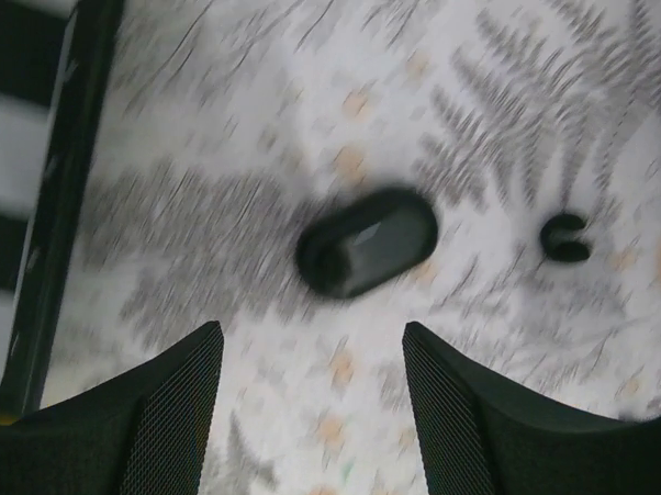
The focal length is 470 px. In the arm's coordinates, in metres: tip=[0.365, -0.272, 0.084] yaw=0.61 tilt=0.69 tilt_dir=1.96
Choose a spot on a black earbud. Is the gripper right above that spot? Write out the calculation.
Black earbud: pixel (567, 249)
Going straight down, the gripper lands at: (289, 278)
Error right in the picture ~ 0.135 m
Error up in the picture ~ 0.012 m
Picture right, in the arm's axes = (cos(yaw), sin(yaw)) = (cos(0.61), sin(0.61)) = (0.820, 0.573)
Picture up, in the arm's axes = (-sin(yaw), cos(yaw)) = (-0.573, 0.820)
Move = error right * picture right + error up * picture up = 0.135 * (0.820, 0.573) + 0.012 * (-0.573, 0.820) = (0.104, 0.087) m
Goal = tip + move = (0.365, -0.272) + (0.104, 0.087) = (0.469, -0.185) m
Distance to move = sqrt(0.104**2 + 0.087**2) = 0.136 m
Lined up (within 0.02 m)? 0.136 >= 0.02, so no
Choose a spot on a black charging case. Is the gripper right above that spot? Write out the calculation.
Black charging case: pixel (369, 242)
Going straight down, the gripper lands at: (289, 278)
Error right in the picture ~ 0.031 m
Error up in the picture ~ 0.020 m
Picture right, in the arm's axes = (cos(yaw), sin(yaw)) = (cos(0.61), sin(0.61)) = (0.820, 0.573)
Picture up, in the arm's axes = (-sin(yaw), cos(yaw)) = (-0.573, 0.820)
Move = error right * picture right + error up * picture up = 0.031 * (0.820, 0.573) + 0.020 * (-0.573, 0.820) = (0.014, 0.034) m
Goal = tip + move = (0.365, -0.272) + (0.014, 0.034) = (0.379, -0.238) m
Distance to move = sqrt(0.014**2 + 0.034**2) = 0.037 m
Lined up (within 0.02 m)? 0.037 >= 0.02, so no
